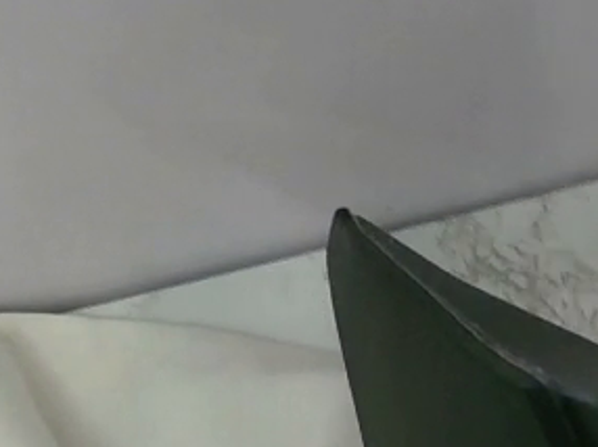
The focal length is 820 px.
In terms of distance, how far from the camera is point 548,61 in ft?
0.657

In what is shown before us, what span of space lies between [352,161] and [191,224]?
5.5 centimetres

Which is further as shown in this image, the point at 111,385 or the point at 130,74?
the point at 111,385

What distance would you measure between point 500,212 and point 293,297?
0.068m

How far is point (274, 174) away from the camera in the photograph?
231 millimetres

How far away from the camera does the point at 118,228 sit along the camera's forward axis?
0.819 feet

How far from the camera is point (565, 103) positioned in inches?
8.53

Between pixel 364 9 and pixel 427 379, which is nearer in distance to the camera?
pixel 427 379

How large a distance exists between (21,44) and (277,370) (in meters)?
0.134

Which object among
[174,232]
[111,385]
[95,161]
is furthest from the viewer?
[111,385]

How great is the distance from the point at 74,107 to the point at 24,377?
13.6cm

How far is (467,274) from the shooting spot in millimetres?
253

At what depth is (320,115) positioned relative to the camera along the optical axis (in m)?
0.208

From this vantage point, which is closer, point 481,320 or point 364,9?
point 481,320

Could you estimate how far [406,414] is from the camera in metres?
0.116

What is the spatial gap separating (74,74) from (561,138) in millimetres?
131

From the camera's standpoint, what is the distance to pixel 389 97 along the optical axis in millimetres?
205

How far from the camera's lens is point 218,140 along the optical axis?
0.699 feet

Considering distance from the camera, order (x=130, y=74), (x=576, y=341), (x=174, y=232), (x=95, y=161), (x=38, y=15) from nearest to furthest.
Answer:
(x=576, y=341) < (x=38, y=15) < (x=130, y=74) < (x=95, y=161) < (x=174, y=232)

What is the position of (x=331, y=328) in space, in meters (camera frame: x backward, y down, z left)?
(-0.260, 0.032, -0.009)

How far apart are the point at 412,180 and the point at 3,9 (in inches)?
5.08

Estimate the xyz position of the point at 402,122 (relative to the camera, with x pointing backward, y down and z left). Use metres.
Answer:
(-0.215, -0.026, -0.026)

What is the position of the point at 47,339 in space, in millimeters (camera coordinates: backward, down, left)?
(-292, 42, 91)
